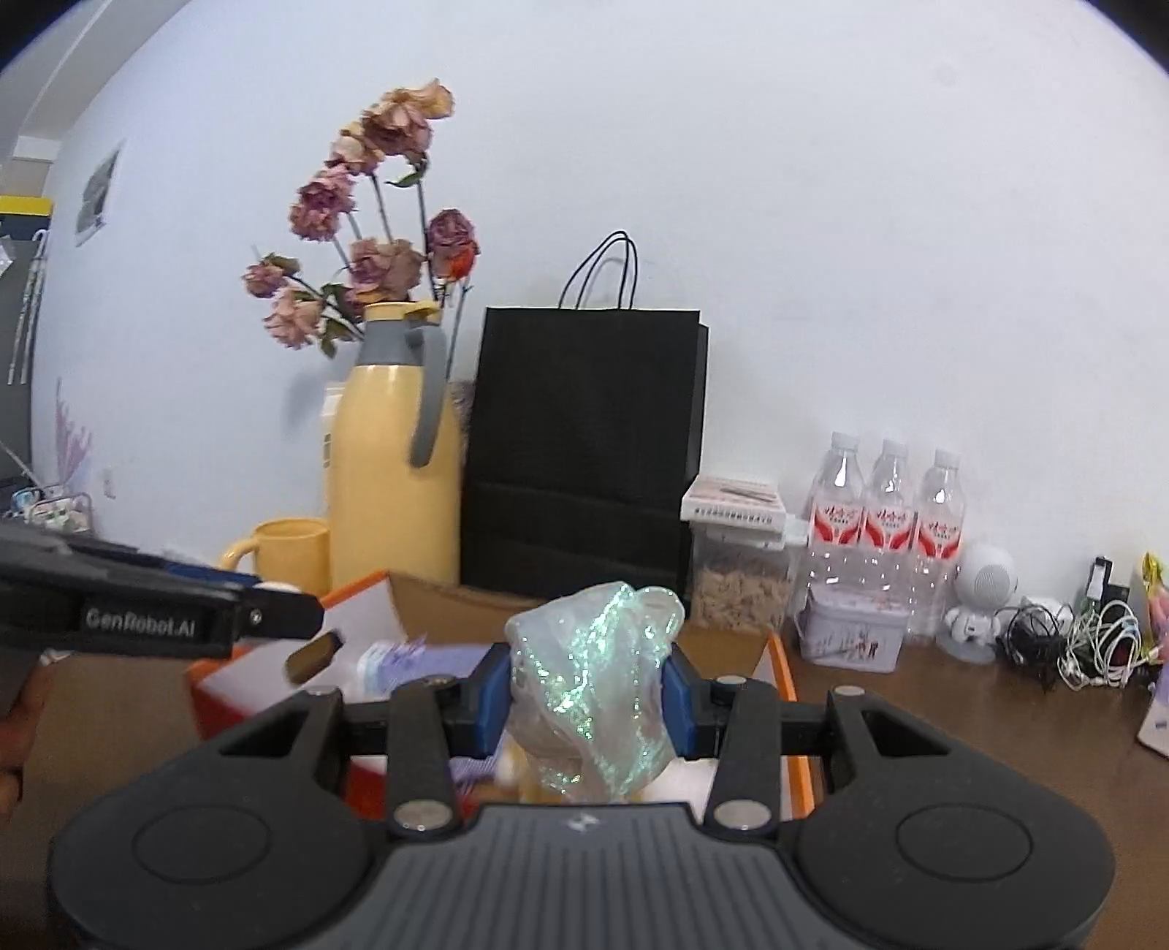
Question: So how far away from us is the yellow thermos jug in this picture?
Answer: 475 millimetres

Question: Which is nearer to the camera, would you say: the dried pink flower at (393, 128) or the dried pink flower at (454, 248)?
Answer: the dried pink flower at (393, 128)

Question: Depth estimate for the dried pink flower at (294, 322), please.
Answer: 519 millimetres

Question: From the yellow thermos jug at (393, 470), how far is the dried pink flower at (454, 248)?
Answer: 234 millimetres

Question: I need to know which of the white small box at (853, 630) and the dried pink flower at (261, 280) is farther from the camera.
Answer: the dried pink flower

